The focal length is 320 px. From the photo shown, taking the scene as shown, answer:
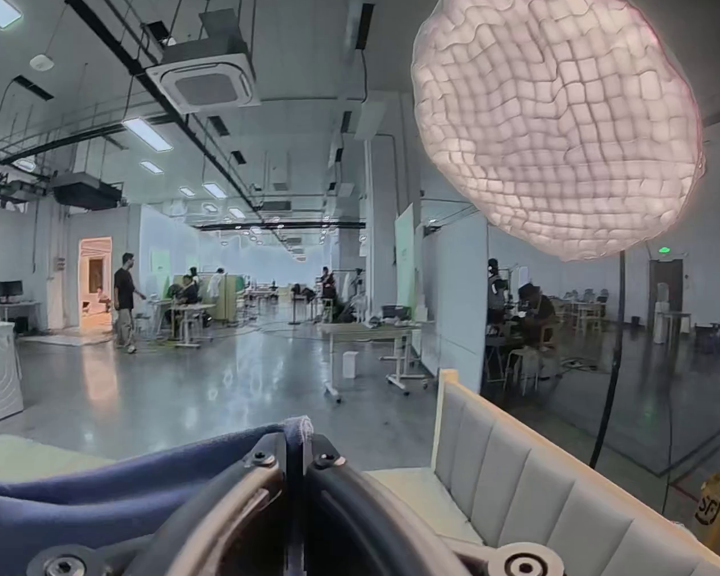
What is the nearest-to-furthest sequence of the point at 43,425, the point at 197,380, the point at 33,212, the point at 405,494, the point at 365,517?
the point at 365,517 → the point at 405,494 → the point at 43,425 → the point at 197,380 → the point at 33,212

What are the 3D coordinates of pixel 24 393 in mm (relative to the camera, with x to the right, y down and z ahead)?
(-3271, 1064, 1865)

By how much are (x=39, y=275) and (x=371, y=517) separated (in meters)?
7.454

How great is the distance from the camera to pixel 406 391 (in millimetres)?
2658

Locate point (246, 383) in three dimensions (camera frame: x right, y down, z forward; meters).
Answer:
(-1.034, 0.892, 2.789)

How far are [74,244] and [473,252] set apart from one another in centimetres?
674.9

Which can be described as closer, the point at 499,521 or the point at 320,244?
the point at 499,521

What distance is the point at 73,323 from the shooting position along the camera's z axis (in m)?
4.634

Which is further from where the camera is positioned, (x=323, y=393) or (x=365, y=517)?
(x=323, y=393)

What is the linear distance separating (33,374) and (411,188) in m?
5.367

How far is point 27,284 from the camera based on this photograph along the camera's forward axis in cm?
406.3

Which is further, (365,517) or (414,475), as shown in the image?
(414,475)

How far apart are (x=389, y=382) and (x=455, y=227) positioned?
1.522 meters

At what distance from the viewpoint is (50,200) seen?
4200 millimetres

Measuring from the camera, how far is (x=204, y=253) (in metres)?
5.349

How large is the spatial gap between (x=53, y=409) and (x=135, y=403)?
818mm

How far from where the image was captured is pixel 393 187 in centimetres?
408.9

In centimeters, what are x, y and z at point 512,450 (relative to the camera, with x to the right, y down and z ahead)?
(36.8, 36.3, 64.4)

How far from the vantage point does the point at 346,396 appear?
257.5 cm

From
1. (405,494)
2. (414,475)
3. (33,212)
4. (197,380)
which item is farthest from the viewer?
(33,212)

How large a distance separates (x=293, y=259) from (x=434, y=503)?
5287 millimetres

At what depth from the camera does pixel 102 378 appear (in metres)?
2.595

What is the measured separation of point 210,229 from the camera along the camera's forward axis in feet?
17.492
